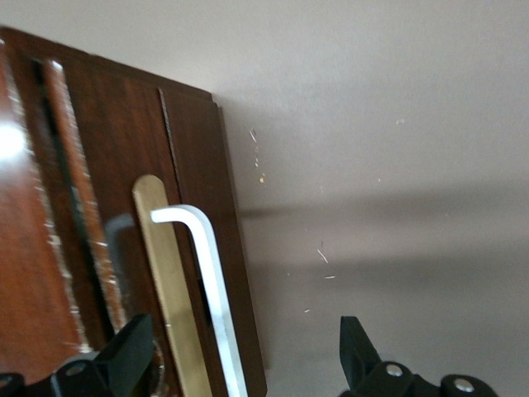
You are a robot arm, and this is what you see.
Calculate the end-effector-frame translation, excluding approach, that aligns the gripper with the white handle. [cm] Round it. 3 to the left, 5 up
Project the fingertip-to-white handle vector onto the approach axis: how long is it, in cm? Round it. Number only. 2
